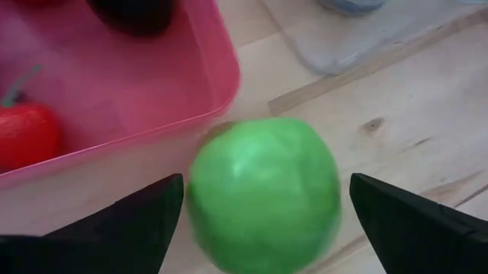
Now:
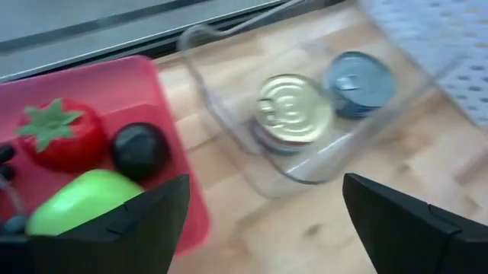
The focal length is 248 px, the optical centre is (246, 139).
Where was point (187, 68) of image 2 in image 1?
out of view
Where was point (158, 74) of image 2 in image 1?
out of view
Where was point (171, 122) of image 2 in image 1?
out of view
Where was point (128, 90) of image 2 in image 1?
out of view
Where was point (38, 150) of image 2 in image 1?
out of view
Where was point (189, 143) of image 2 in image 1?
out of view
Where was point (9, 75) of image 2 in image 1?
out of view
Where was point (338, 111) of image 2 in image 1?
out of view
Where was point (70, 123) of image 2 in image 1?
out of view
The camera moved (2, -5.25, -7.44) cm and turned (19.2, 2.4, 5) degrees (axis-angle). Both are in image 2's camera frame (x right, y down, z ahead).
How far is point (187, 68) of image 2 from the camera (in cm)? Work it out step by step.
Match in image 1: out of view, so can't triangulate
Depth ≈ 32.0 cm
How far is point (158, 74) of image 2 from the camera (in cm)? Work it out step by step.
Match in image 1: out of view, so can't triangulate
Depth ≈ 31.0 cm
